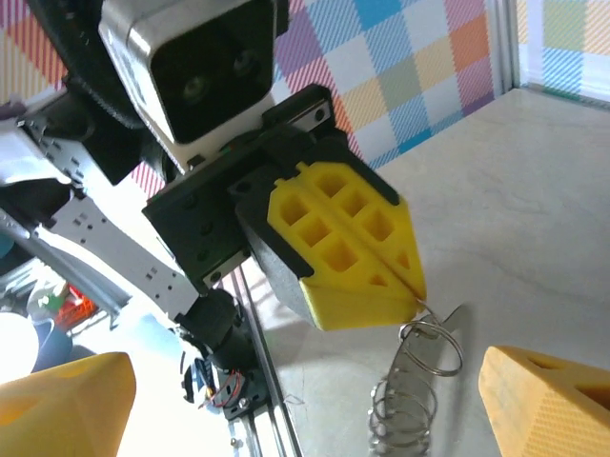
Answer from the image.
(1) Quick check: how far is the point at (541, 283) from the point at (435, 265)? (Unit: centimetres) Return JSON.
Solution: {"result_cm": 14.0}
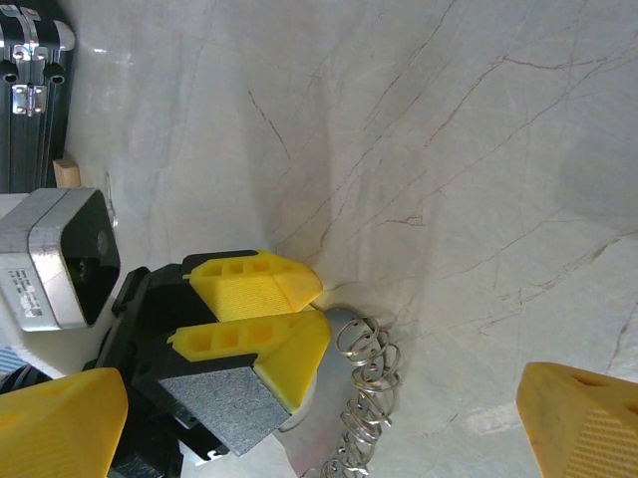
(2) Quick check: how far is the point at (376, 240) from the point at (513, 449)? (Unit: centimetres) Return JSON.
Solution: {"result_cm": 10.3}
